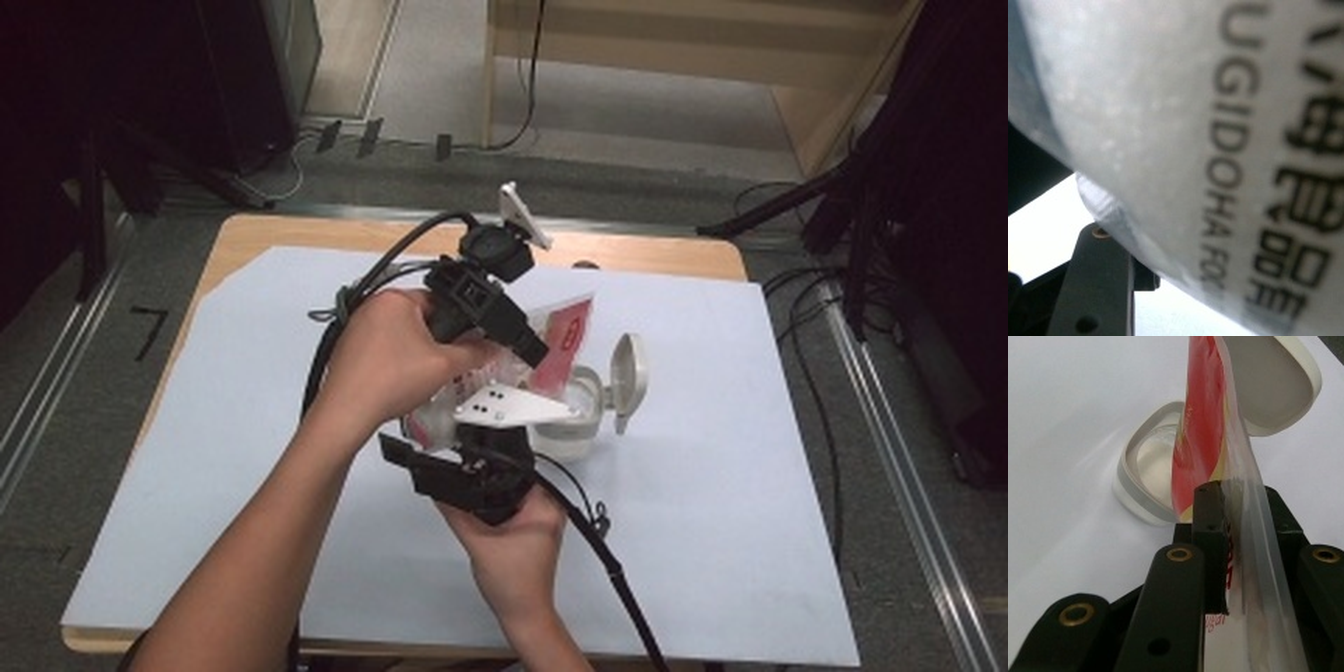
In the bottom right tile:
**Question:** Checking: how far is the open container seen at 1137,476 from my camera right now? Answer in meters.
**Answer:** 0.212 meters

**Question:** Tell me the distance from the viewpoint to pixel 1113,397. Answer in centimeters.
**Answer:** 31.0 centimeters

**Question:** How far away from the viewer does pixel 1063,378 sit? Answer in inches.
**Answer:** 11.8 inches

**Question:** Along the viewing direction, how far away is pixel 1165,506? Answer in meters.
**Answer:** 0.204 meters

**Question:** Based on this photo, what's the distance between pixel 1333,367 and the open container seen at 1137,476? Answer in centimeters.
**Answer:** 33.4 centimeters

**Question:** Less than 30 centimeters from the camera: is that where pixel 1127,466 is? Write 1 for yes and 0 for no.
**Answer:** 1

